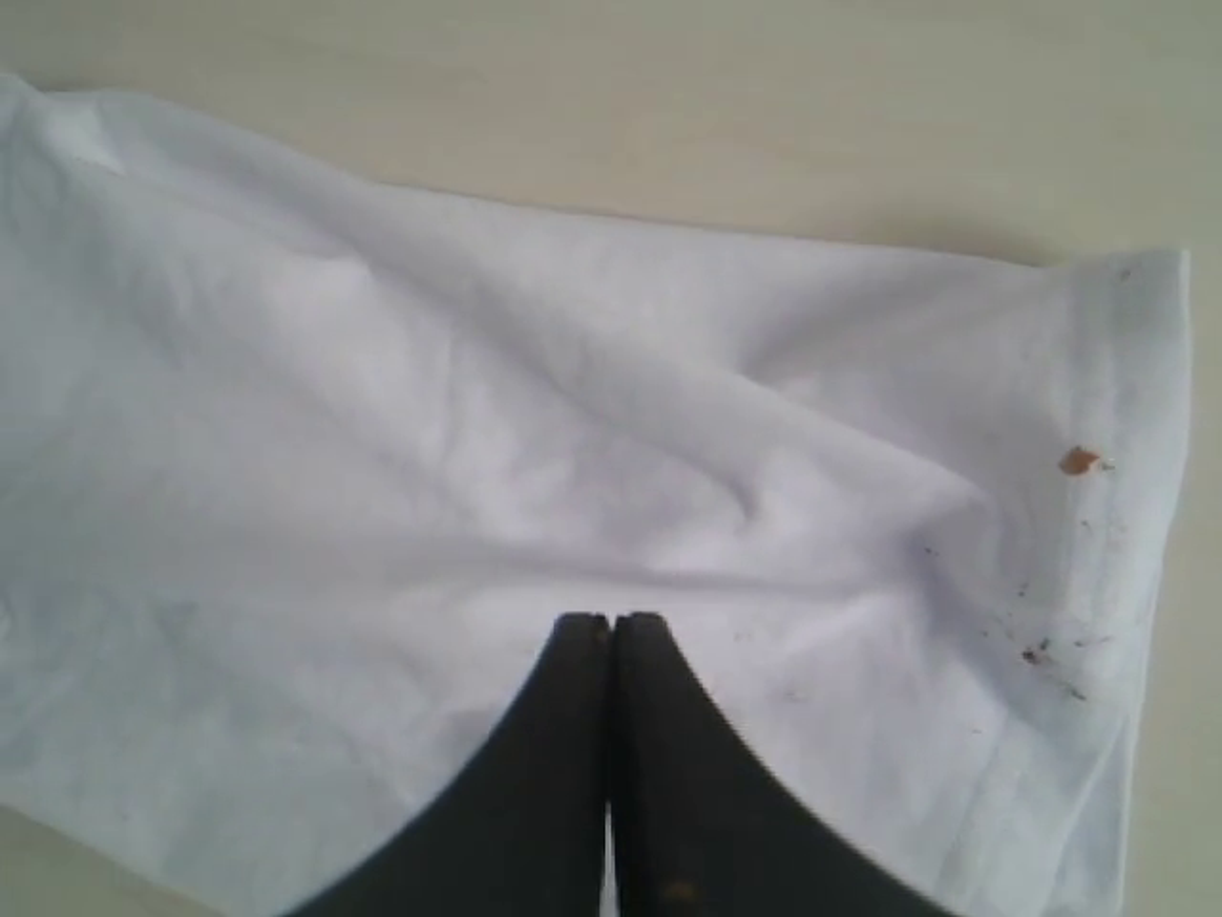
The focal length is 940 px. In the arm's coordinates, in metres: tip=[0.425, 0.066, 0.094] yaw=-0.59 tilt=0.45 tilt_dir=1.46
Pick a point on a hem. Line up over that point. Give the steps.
Hem: at (1148, 574)
Where the gripper would land: (705, 567)
Error right in the image ≈ 0.104 m
Error up in the image ≈ 0.003 m
Image right, in the arm's axes = (cos(yaw), sin(yaw)) = (cos(-0.59), sin(-0.59)) = (0.831, -0.556)
Image up, in the arm's axes = (-sin(yaw), cos(yaw)) = (0.556, 0.831)
Move = error right · image right + error up · image up = 0.104 · (0.831, -0.556) + 0.003 · (0.556, 0.831) = (0.088, -0.055) m
Target = tip + move = (0.425, 0.066) + (0.088, -0.055) = (0.513, 0.011) m
Distance to move = √(0.088² + (-0.055)²) = 0.104 m
Lined up before moving (within 0.02 m)? 0.104 ≥ 0.02, so no
